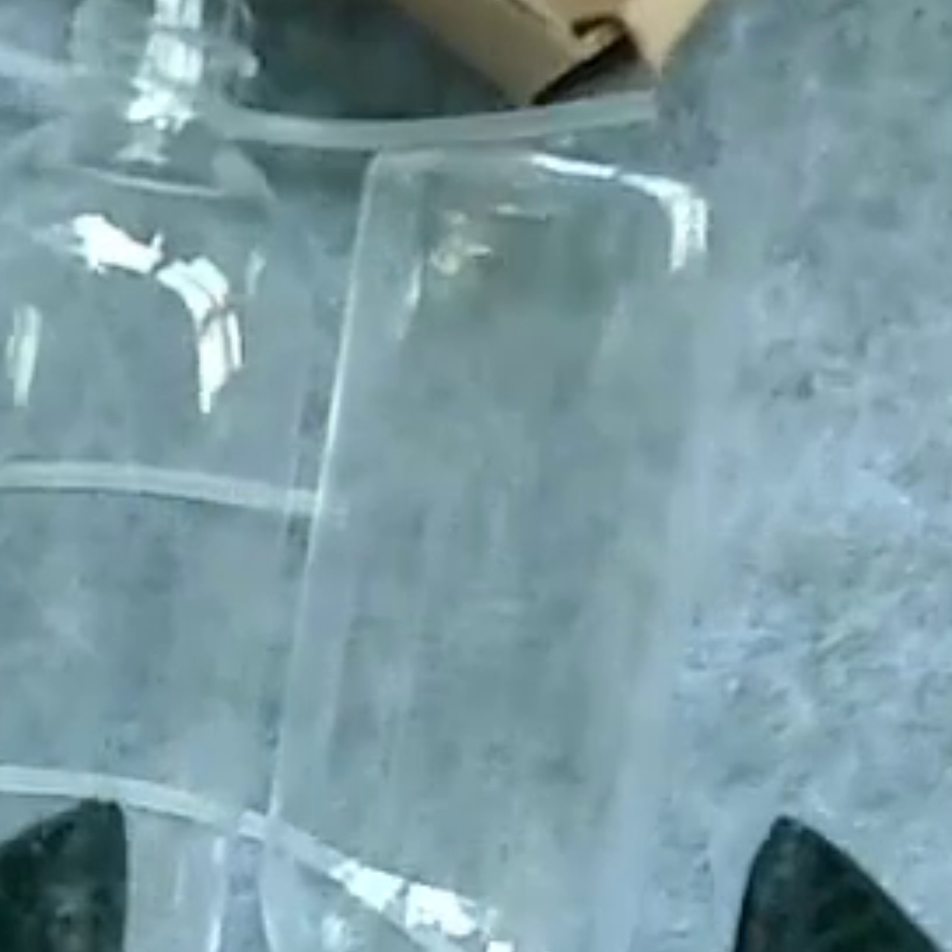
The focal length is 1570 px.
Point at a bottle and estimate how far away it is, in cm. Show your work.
Pixel: (502, 540)
Endpoints: (292, 651), (663, 705)
Size in the image = sqrt((663 - 292)^2 + (705 - 651)^2) = 375 px
Real size: about 4.6 cm
Depth = focal length * real size / size in the image = 1570 * 4.6 / 375 = 19.3 cm
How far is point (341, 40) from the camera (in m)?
0.187
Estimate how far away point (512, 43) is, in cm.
17.0
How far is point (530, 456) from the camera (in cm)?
19.2
